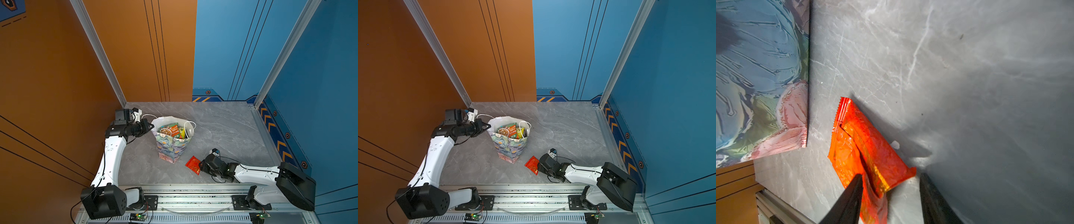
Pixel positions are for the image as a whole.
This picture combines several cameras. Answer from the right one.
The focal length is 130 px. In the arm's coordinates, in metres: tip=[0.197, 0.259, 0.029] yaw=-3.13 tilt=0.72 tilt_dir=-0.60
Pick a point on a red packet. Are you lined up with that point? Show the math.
Red packet: pixel (869, 147)
Where the gripper would land if lowered straight down: (889, 180)
Offset right in the picture ~ -0.018 m
Offset up in the picture ~ 0.021 m
Picture right, in the arm's axes = (cos(yaw), sin(yaw)) = (cos(-3.13), sin(-3.13)) = (-1.000, -0.012)
Picture up, in the arm's axes = (-sin(yaw), cos(yaw)) = (0.012, -1.000)
Move = offset right * picture right + offset up * picture up = -0.018 * (-1.000, -0.012) + 0.021 * (0.012, -1.000) = (0.018, -0.021) m
New position = tip + move = (0.197, 0.259) + (0.018, -0.021) = (0.215, 0.238) m
Distance to move = sqrt(0.018**2 + (-0.021)**2) = 0.028 m
Lined up (within 0.02 m)? 0.028 >= 0.02, so no
